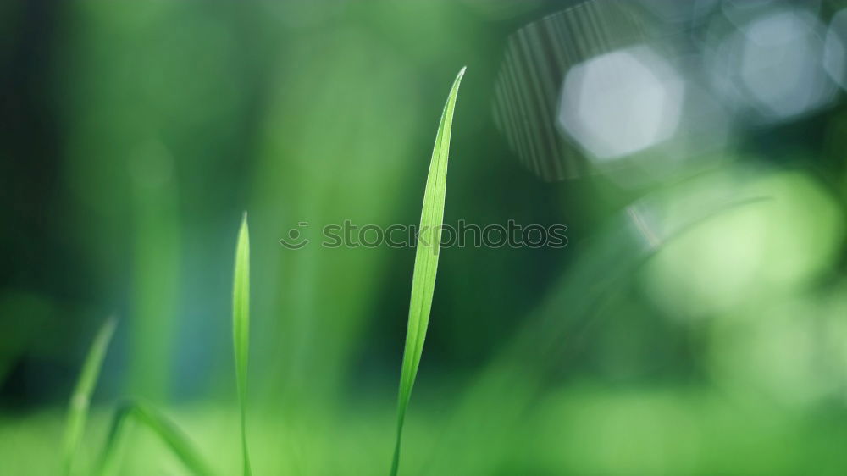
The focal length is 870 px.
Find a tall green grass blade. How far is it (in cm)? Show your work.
Location: (85, 393)
Edge pixels: (64, 473), (108, 318)
Apparent span = √((108 − 64)² + (473 − 318)²) = 161 px
Real span ≈ 3.5 cm
Depth = focal length × real span ÷ apparent span = 870 × 3.5 ÷ 161 = 18.9 cm
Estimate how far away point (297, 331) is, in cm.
23.9
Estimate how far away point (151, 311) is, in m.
0.274
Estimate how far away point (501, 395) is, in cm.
18.7
